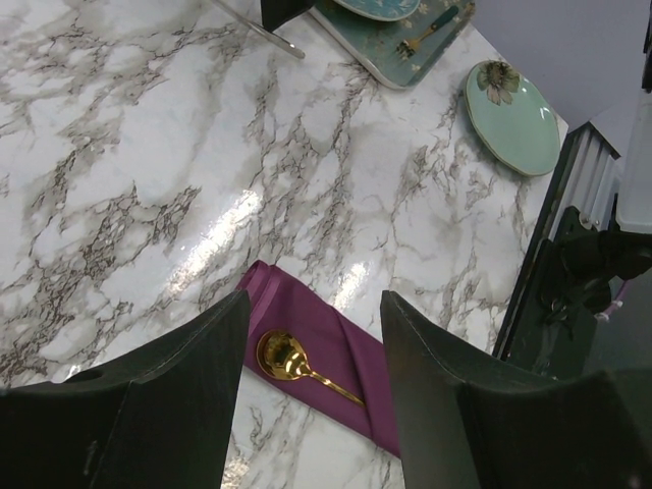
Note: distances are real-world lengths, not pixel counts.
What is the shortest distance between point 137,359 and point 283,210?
0.335 meters

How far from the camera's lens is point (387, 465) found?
0.383 meters

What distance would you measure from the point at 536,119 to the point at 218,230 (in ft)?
1.810

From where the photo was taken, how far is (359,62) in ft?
1.715

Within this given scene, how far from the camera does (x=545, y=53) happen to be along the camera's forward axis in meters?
0.671

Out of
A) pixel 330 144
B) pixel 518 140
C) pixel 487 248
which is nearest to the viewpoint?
pixel 330 144

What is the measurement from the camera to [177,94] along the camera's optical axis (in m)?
0.397

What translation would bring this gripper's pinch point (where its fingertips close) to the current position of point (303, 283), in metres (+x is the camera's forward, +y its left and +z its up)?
(0.229, 0.018, -0.014)

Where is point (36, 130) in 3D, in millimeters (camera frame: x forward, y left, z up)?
(332, 246, 100)

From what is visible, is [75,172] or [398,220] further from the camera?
[398,220]

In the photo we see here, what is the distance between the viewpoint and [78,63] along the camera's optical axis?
0.363 metres

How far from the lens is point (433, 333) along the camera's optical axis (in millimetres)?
99

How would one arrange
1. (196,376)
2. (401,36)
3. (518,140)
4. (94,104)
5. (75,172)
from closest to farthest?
1. (196,376)
2. (75,172)
3. (94,104)
4. (401,36)
5. (518,140)

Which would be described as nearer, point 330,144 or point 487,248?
point 330,144

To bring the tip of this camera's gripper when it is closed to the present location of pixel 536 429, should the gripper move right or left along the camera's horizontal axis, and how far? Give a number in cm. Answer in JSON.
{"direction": "right", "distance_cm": 2.9}

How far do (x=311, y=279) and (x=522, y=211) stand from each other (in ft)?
1.185

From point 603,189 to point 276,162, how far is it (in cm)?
60.7

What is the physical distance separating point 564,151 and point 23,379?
795 mm

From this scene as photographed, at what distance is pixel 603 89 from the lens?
671mm

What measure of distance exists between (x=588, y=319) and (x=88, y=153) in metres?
0.658

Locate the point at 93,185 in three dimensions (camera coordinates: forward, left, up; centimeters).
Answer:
(33.9, 20.2, 5.4)

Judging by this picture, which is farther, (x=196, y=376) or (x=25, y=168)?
(x=25, y=168)

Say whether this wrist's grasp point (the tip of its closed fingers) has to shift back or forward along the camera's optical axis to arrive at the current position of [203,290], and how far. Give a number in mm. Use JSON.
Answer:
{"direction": "forward", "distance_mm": 205}

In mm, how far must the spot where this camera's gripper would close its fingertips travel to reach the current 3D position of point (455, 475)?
89

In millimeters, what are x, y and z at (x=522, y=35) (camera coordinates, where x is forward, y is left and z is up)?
(667, -327, 362)

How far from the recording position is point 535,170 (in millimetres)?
592

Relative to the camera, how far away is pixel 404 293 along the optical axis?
0.449 metres
